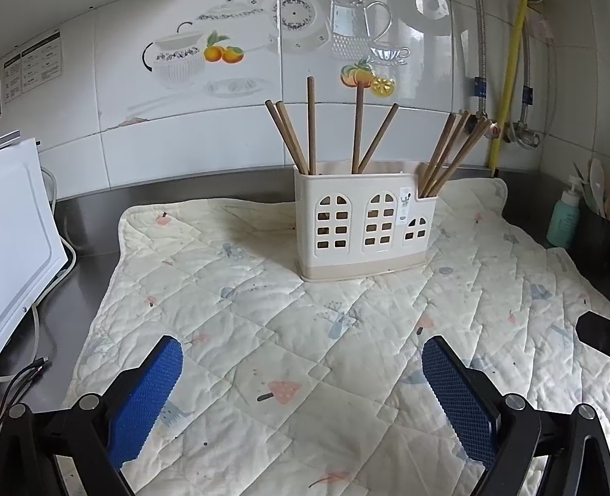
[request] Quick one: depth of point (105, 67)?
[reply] ~36 centimeters
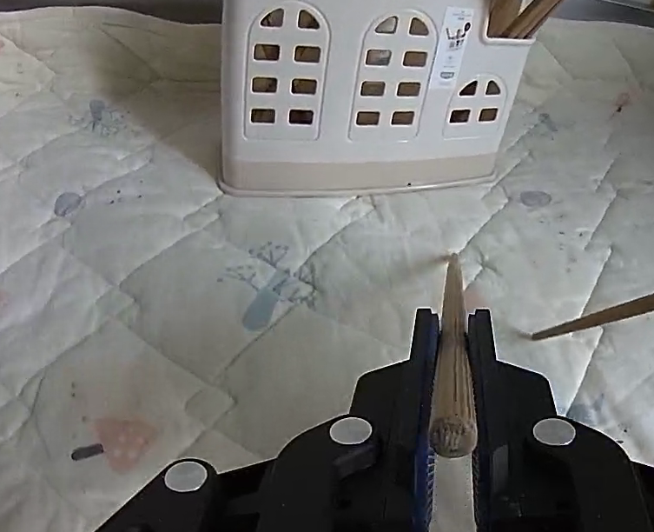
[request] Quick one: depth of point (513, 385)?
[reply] ~9 centimeters
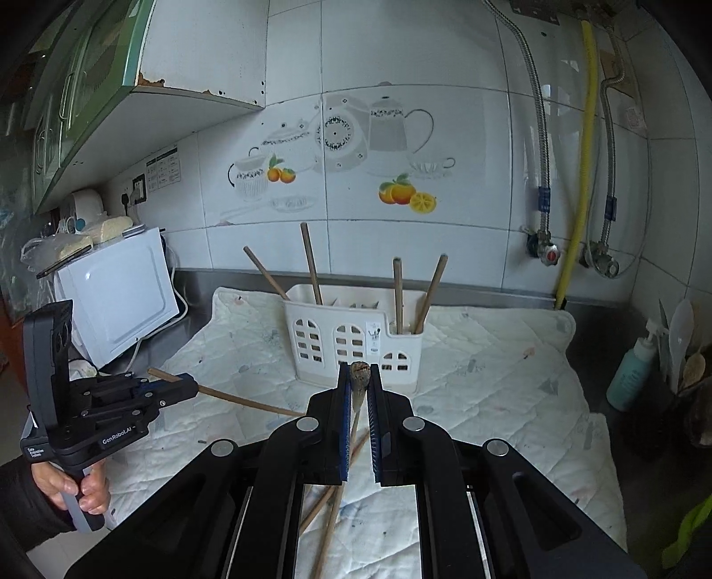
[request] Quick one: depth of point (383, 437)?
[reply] ~8 centimeters
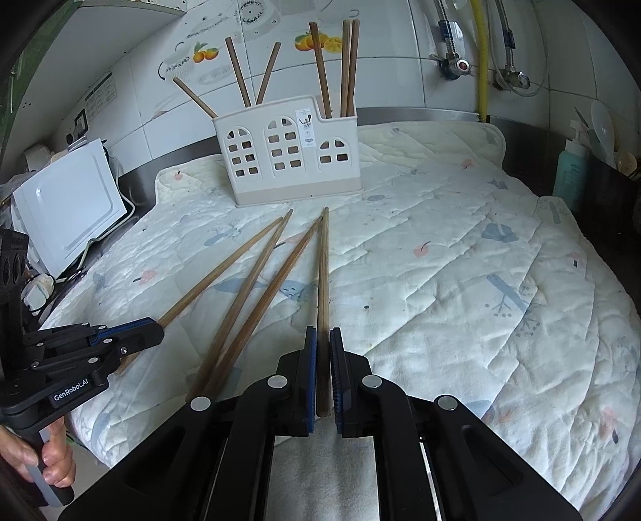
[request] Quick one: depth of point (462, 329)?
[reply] ~13 centimeters
